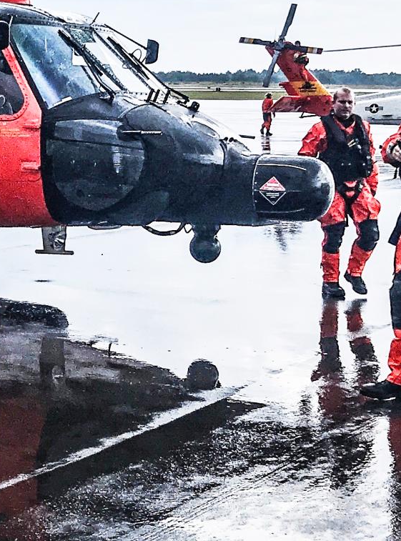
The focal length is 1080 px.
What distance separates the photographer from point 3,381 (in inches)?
269

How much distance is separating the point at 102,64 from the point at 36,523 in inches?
202

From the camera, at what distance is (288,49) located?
3415cm

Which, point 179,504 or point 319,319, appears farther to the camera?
point 319,319

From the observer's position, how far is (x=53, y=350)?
7595mm

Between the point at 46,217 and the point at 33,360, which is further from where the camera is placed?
the point at 46,217

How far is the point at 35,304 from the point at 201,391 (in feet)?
9.85

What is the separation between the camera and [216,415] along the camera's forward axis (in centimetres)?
612

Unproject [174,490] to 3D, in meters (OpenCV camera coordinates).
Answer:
(-0.12, 1.02, 4.96)

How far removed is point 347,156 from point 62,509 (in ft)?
19.1

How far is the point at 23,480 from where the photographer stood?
5061 mm

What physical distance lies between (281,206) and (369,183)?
2070 mm

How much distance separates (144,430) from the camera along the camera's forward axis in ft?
19.1

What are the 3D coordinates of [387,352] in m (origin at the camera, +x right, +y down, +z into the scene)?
(1.33, 0.59, 7.67)

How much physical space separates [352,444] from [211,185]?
319cm

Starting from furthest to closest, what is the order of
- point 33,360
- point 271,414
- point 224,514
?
point 33,360, point 271,414, point 224,514

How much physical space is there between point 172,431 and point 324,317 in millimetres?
3230

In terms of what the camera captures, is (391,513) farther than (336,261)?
No

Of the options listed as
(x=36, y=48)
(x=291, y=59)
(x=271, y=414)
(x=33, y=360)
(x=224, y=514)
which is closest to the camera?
(x=224, y=514)

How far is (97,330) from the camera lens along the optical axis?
8179 mm

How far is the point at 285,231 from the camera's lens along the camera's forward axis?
47.1 ft

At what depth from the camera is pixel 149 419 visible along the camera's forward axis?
6016mm

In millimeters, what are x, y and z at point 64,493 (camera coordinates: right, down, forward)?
(-622, 1022, 4907)
